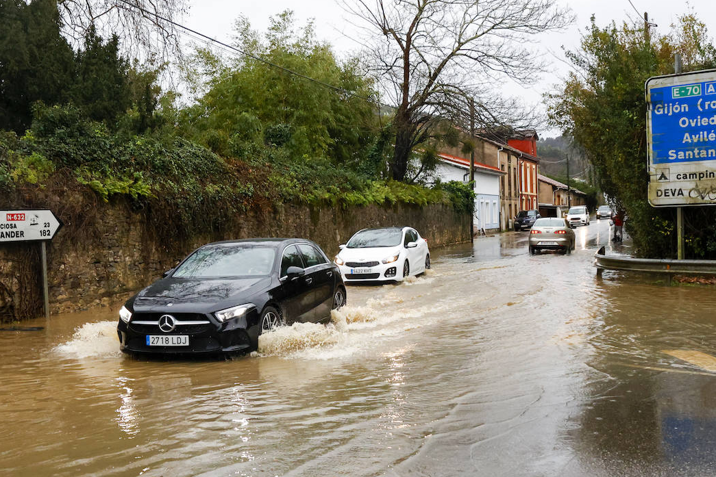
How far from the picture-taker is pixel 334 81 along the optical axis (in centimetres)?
3865

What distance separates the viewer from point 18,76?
66.6ft

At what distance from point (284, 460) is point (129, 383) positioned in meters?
3.31

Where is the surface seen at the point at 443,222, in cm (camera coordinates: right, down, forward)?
(501, -96, 4215)

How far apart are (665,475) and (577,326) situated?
650 centimetres

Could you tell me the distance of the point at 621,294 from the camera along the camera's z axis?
14758 mm

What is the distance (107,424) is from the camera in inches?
236

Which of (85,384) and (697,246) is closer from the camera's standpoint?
(85,384)

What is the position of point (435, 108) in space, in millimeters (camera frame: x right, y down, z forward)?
(3675, -6164, 34224)

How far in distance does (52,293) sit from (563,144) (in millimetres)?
31001

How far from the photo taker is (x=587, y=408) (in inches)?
234

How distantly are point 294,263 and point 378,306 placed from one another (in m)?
4.08

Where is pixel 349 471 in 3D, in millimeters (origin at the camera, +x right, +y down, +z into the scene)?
(-56, 1491, 4627)

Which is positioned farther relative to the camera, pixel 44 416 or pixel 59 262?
pixel 59 262

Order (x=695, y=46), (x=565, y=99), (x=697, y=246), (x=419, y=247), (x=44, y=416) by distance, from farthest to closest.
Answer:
(x=565, y=99)
(x=695, y=46)
(x=419, y=247)
(x=697, y=246)
(x=44, y=416)

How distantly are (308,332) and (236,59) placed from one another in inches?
1262

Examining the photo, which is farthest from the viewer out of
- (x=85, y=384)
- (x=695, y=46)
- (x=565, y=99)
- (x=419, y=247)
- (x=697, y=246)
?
(x=565, y=99)

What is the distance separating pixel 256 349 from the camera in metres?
8.75

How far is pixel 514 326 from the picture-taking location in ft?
35.9

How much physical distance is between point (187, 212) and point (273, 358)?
921 cm

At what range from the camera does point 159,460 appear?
496 centimetres

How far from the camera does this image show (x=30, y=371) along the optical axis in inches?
337

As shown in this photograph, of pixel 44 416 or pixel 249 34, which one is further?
pixel 249 34
